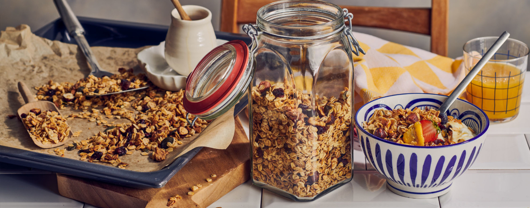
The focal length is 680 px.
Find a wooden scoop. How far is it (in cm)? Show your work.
Position in the image: (43, 108)
Edges: (19, 81), (58, 145)
Size in pixels = √((58 − 19)² + (145 − 81)²) = 75 px
Actual size ≈ 10.3 cm
Distance = focal length × actual size / size in pixels = 680 × 10.3 / 75 = 93.4 cm
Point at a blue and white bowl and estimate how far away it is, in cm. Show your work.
Position in the image: (417, 158)
Edges: (363, 150), (483, 144)
Size in pixels = √((483 − 363)² + (150 − 144)²) = 120 px
Actual size ≈ 13.6 cm
Distance = focal length × actual size / size in pixels = 680 × 13.6 / 120 = 77.1 cm
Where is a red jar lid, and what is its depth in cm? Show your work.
Position in the image: (217, 78)
Edges: (190, 112), (246, 44)
Size in pixels = √((246 − 190)² + (112 − 44)²) = 88 px
Actual size ≈ 9.8 cm
Distance = focal length × actual size / size in pixels = 680 × 9.8 / 88 = 75.7 cm
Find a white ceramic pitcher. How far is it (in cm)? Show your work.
Position in the image: (189, 39)
Edges: (177, 72), (200, 6)
Size in pixels = √((200 − 177)² + (72 − 6)²) = 70 px
Actual size ≈ 10.0 cm
Distance = focal length × actual size / size in pixels = 680 × 10.0 / 70 = 97.1 cm
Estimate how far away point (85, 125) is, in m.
0.914
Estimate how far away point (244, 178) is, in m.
0.840
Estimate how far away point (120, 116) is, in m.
0.930
